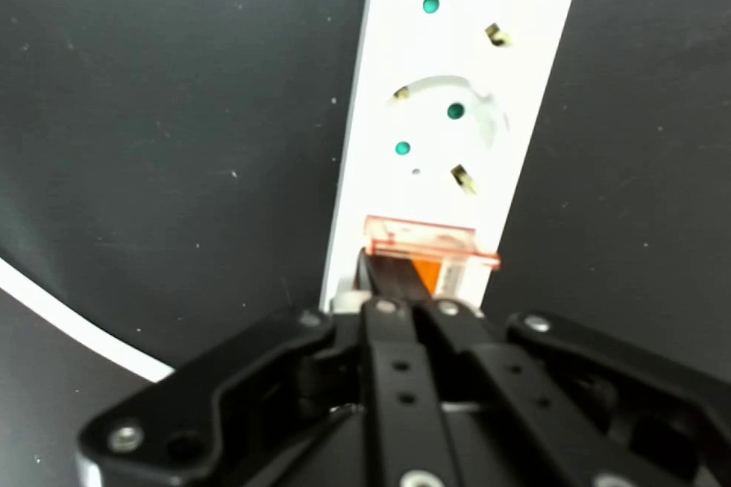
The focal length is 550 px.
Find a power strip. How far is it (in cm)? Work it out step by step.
Location: (465, 10)
Edges: (349, 116), (528, 143)
Size in pixels = √((528 − 349)² + (143 − 116)²) = 181 px
Real size ≈ 5.5 cm
Depth = focal length × real size ÷ size in pixels = 550 × 5.5 ÷ 181 = 16.7 cm
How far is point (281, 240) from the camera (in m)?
0.212
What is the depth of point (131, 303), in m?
0.231
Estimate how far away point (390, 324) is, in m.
0.121
